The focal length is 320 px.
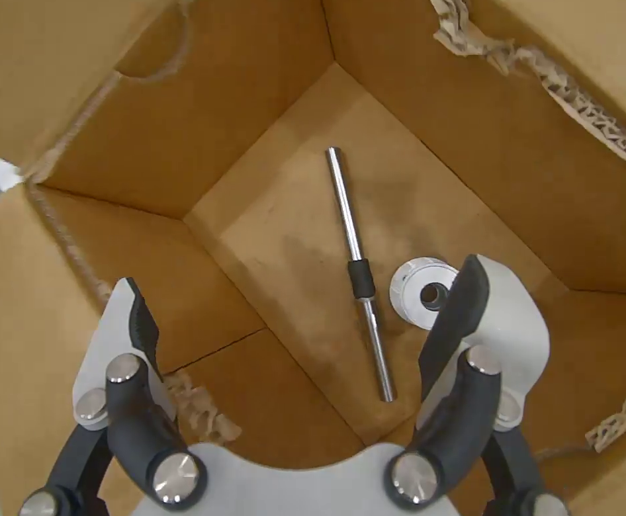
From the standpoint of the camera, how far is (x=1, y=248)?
184 mm

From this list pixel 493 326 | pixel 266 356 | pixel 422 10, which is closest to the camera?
pixel 493 326

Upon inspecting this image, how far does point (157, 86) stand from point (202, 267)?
0.155 meters

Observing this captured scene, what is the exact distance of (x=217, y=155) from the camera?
0.294m

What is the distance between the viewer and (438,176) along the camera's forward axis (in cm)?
29.1

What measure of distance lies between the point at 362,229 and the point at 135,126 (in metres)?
0.201

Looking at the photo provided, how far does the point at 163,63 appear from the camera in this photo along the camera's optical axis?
0.191 m

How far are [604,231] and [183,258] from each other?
30.1 cm

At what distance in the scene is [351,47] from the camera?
253 millimetres

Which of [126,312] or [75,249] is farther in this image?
[75,249]

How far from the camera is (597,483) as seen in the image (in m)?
0.126

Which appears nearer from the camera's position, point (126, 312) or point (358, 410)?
point (126, 312)

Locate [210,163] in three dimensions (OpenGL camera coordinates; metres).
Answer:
(-0.097, 0.086, -0.297)

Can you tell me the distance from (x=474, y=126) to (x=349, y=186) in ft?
0.411

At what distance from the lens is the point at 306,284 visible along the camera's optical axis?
0.313 meters

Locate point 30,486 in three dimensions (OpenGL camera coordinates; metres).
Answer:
(-0.157, -0.128, -0.172)

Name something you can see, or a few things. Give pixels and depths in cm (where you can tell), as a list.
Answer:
- thin metal rod (357,273): 28.9 cm
- small metal spool (422,291)

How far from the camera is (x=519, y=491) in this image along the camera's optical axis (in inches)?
2.86
